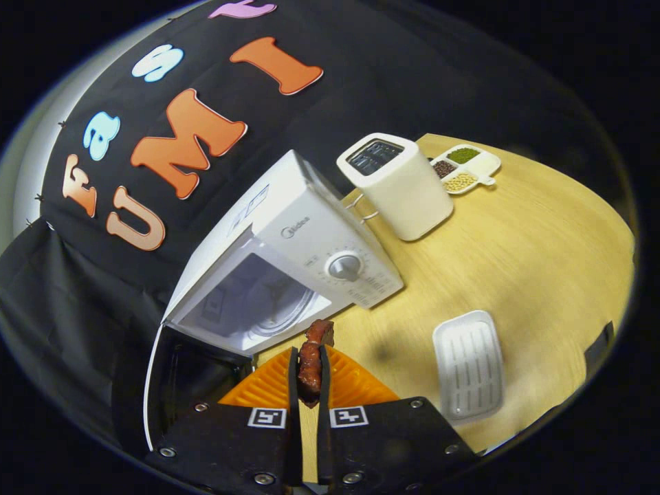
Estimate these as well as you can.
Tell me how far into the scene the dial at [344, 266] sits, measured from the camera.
0.258 m

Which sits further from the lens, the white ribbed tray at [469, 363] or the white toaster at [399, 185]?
the white toaster

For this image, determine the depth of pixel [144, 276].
0.816 m

